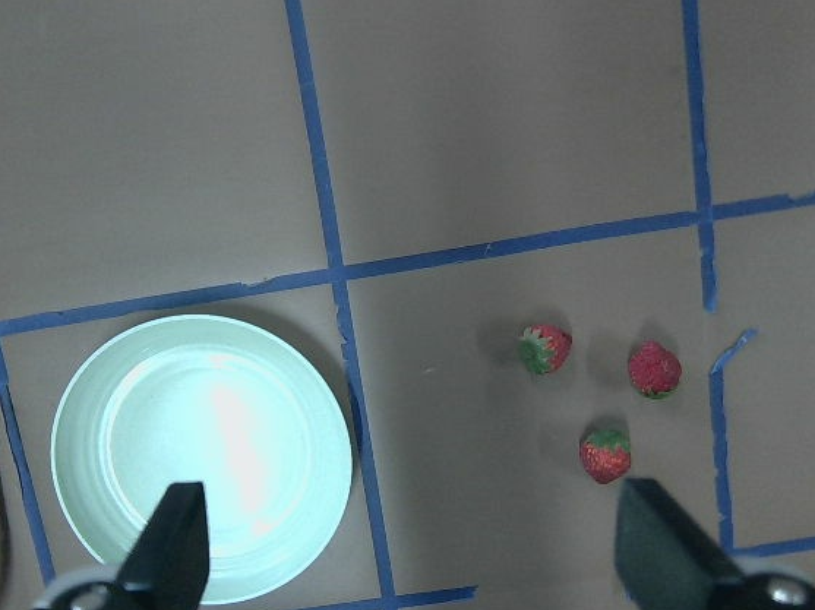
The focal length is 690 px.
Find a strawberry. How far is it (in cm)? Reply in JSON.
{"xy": [605, 449], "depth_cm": 44.0}
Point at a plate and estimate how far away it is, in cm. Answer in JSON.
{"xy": [205, 398], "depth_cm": 46.0}
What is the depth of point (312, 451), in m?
0.46
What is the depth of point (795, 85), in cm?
42.0
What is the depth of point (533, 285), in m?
0.45
